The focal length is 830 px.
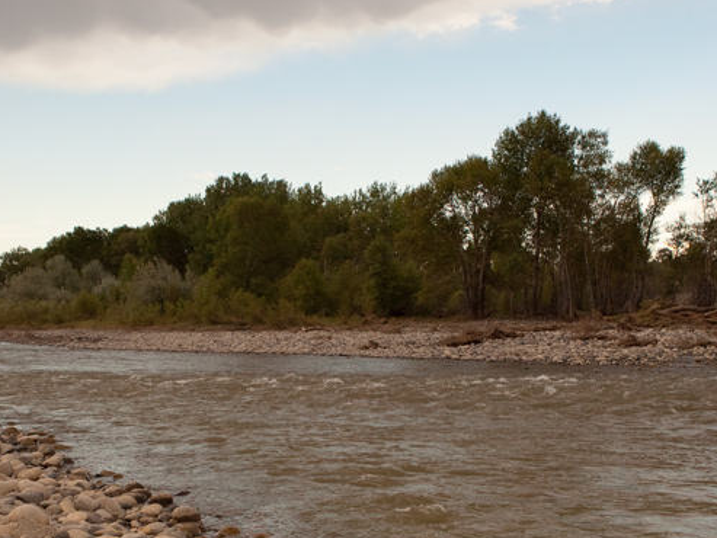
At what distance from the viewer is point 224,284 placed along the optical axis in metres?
49.1

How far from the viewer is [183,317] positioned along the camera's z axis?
45823mm

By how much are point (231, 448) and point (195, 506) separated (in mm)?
2865

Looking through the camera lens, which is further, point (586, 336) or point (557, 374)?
point (586, 336)

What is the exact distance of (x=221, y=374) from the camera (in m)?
20.6

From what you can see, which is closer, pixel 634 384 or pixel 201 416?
pixel 201 416

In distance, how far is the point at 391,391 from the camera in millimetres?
16362

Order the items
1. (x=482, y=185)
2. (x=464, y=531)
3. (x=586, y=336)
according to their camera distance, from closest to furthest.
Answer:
(x=464, y=531) < (x=586, y=336) < (x=482, y=185)

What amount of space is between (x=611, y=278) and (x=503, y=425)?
40.0 meters

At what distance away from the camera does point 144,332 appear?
4257cm

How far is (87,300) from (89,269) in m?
17.5

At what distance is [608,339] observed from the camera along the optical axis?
26960 mm

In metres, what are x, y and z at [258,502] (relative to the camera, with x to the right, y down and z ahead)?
(-0.92, 2.11, 7.48)

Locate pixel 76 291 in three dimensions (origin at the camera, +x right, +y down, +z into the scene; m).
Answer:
(-21.79, 1.74, 62.37)

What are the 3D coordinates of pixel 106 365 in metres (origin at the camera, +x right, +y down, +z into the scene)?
(-7.43, 2.85, 23.93)

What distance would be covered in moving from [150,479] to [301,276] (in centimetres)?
3772

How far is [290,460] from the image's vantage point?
9398mm

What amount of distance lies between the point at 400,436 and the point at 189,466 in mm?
2971

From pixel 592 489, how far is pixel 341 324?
3304cm

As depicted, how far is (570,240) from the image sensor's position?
44.0 meters

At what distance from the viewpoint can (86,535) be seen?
577cm

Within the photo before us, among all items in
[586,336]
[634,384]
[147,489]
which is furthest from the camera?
[586,336]

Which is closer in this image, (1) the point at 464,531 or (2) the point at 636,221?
(1) the point at 464,531
